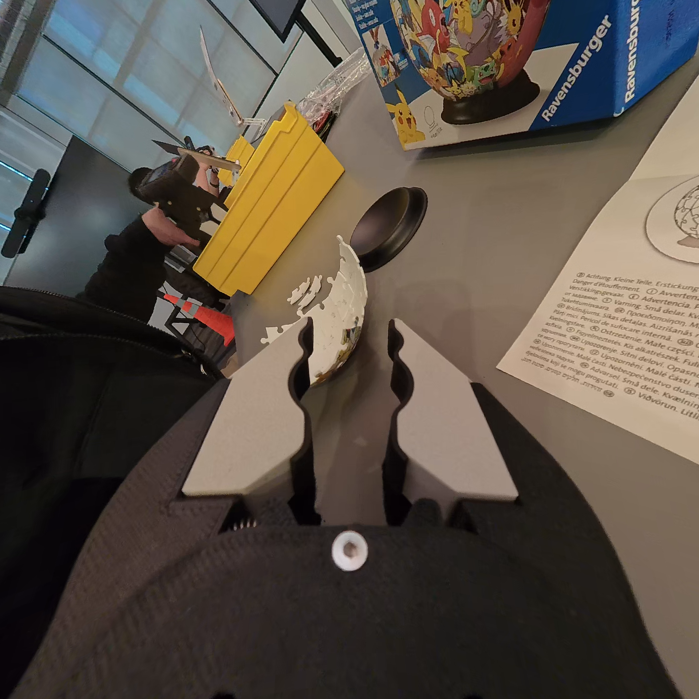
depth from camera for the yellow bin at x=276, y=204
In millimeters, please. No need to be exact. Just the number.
448
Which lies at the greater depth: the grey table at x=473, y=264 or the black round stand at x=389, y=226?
black round stand
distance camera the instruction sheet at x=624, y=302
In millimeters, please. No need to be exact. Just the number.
116
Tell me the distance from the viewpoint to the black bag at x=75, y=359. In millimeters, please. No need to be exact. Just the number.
265
